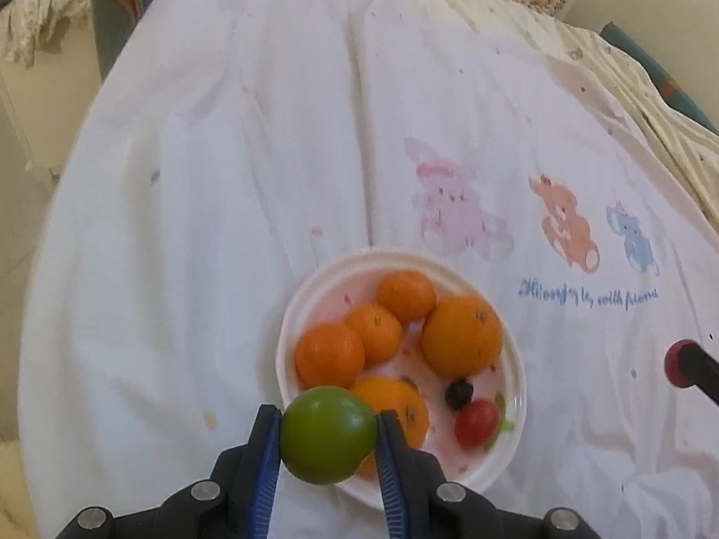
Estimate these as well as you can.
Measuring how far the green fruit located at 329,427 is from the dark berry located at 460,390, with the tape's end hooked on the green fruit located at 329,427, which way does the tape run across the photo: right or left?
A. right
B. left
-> A. right
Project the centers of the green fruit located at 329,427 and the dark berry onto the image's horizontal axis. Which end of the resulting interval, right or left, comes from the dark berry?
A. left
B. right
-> B. right
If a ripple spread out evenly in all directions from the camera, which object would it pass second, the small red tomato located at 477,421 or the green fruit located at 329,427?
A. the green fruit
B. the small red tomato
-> B. the small red tomato
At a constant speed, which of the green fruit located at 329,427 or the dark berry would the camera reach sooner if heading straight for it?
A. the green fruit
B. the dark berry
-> A. the green fruit
